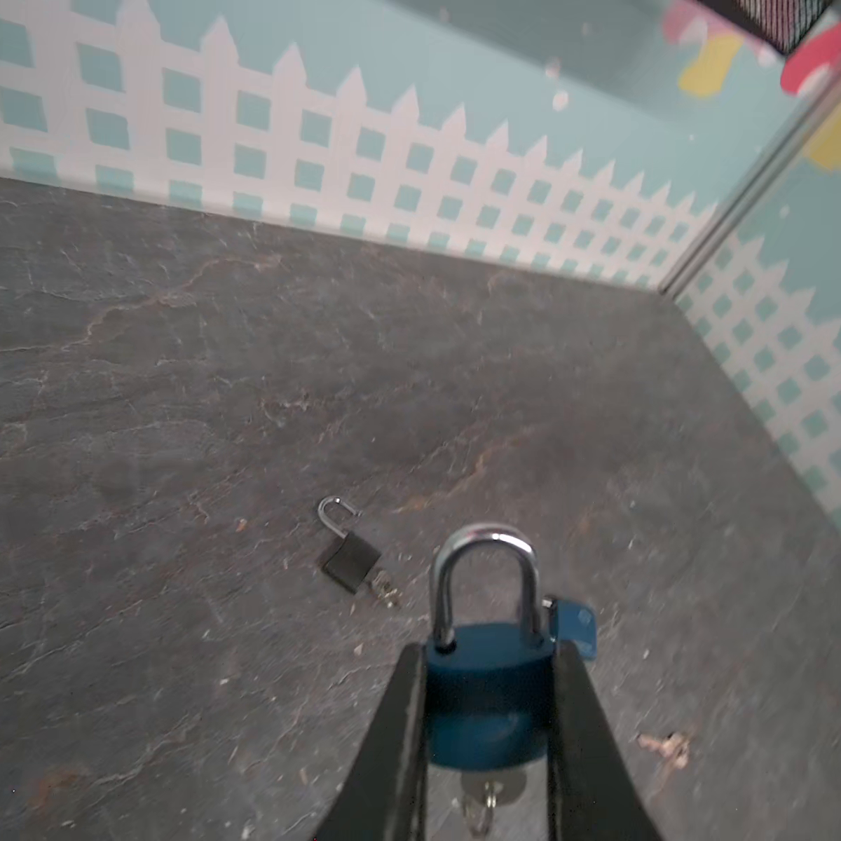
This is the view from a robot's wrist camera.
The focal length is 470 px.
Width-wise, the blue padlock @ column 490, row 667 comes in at 25 mm.
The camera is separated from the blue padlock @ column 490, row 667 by 87 mm.
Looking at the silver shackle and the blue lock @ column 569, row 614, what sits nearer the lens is the silver shackle.
